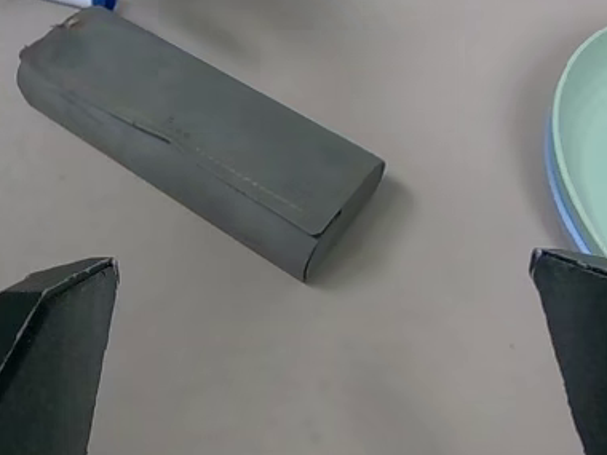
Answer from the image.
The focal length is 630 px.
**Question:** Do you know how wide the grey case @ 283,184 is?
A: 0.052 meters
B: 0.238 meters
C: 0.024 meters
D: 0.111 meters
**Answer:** A

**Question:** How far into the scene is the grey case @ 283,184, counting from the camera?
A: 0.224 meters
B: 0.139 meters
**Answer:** A

